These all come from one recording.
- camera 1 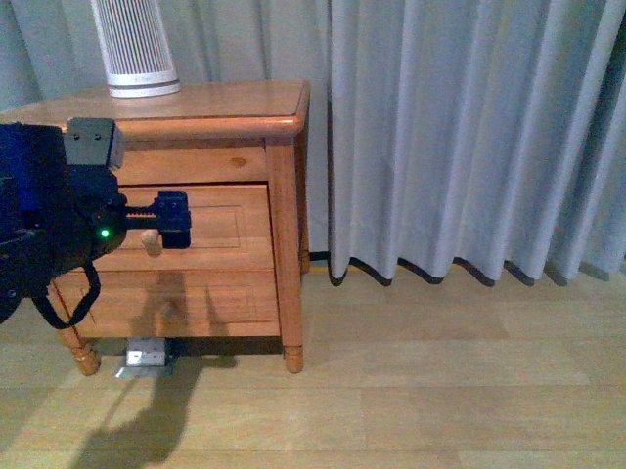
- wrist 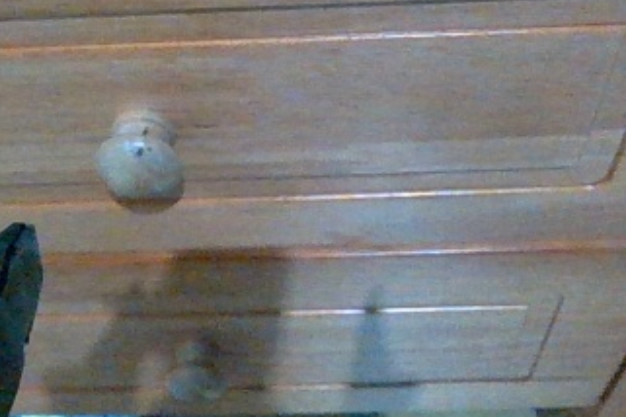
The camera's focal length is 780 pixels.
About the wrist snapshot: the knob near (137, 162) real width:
2.6 cm
